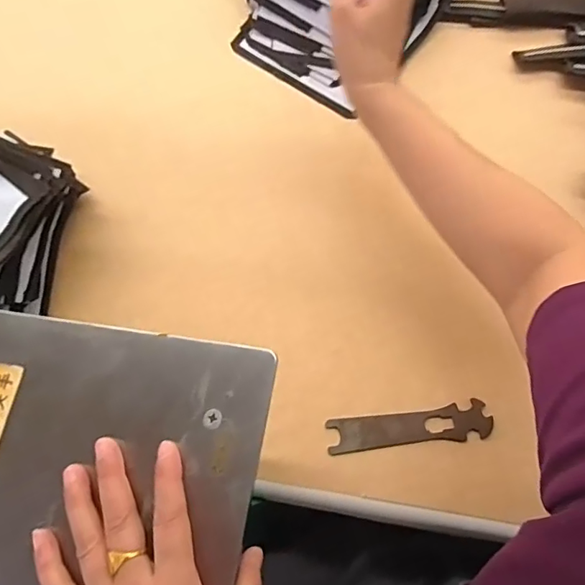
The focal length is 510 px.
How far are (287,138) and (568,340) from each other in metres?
0.360

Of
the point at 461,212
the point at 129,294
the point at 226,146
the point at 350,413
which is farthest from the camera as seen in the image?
the point at 226,146

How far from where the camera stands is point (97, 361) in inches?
13.59

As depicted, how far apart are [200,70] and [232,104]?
0.063 meters

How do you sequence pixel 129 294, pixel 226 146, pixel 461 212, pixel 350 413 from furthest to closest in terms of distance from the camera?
pixel 226 146 → pixel 129 294 → pixel 350 413 → pixel 461 212

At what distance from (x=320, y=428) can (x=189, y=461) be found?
14.8 cm

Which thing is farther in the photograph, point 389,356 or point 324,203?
point 324,203

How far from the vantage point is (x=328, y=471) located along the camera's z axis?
16.41 inches

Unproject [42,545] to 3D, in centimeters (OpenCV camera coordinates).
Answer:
(-14.3, 14.7, 30.4)

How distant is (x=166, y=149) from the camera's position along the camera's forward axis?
553mm

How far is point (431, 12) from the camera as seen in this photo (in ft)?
1.853

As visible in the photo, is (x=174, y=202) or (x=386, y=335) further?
(x=174, y=202)

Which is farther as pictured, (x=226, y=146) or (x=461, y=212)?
(x=226, y=146)

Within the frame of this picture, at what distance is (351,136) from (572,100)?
23.4 centimetres

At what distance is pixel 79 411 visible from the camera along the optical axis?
0.334 m

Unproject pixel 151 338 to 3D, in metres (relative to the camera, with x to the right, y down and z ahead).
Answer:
(-0.091, 0.031, 0.346)

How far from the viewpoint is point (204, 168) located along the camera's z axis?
0.543m

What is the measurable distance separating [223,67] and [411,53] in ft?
0.683

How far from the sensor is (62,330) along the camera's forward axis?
13.99 inches

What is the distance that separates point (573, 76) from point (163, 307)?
0.484 meters

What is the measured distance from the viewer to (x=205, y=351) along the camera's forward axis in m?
0.338

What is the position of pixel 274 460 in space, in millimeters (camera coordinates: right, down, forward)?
(-14, 141, 423)

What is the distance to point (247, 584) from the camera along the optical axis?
29.6cm
